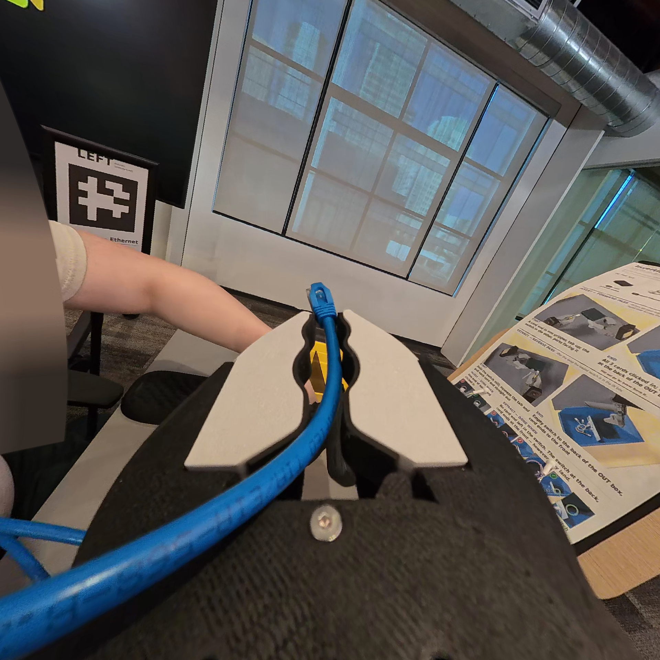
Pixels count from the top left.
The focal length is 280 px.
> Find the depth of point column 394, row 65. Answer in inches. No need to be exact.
Estimated at 98 in.
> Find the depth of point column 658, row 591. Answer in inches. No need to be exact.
Estimated at 56 in.
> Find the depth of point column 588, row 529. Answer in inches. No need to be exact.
Estimated at 12 in.
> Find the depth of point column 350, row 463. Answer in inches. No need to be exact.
Estimated at 3 in.
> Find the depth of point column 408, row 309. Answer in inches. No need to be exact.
Estimated at 137 in.
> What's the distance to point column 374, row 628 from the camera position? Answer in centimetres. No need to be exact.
Depth: 4 cm.
